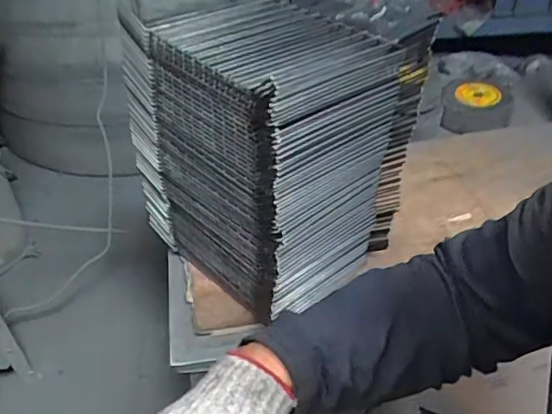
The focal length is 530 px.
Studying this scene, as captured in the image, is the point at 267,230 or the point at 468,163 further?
the point at 468,163

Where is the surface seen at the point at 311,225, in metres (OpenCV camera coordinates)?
(0.042, 0.022, 0.627)

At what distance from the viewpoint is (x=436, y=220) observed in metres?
0.880

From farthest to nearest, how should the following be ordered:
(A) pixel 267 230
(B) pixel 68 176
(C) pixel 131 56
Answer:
(B) pixel 68 176
(C) pixel 131 56
(A) pixel 267 230

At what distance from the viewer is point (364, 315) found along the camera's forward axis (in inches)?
16.31

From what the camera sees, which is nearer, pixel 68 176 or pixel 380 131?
pixel 380 131

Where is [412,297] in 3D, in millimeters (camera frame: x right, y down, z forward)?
(110, 73, 431)

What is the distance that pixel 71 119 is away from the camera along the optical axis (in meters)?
1.665

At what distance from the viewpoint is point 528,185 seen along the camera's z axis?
0.973 metres

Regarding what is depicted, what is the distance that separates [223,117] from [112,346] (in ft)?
2.782

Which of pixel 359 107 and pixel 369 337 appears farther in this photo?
pixel 359 107

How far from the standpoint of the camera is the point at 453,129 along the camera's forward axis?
1.092 metres

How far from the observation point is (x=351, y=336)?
1.319 feet

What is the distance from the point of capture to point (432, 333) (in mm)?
426

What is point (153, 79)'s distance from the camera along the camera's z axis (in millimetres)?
634

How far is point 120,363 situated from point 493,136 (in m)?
0.956

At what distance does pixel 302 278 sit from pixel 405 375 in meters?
0.256

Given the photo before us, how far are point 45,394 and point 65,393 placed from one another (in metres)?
0.042

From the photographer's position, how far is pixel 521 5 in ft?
7.800

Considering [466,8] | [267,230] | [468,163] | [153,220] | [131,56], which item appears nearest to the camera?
[267,230]

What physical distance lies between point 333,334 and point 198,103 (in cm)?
30.7

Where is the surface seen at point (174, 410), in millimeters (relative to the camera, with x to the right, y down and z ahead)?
(-67, 136, 352)

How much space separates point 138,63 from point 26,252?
0.992 m
